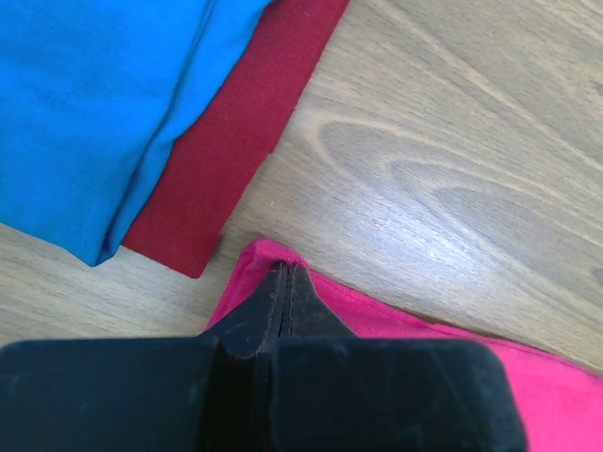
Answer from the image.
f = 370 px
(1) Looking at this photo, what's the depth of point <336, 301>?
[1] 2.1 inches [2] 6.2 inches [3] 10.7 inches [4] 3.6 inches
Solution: 2
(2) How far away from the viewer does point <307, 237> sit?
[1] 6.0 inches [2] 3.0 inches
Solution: 1
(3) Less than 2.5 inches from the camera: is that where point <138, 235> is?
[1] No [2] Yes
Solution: 1
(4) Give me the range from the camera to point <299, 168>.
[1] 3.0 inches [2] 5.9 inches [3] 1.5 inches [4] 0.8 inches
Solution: 2
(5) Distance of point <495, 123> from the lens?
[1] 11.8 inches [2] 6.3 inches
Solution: 2
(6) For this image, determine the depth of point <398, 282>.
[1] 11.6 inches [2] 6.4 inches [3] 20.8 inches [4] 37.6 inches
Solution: 2
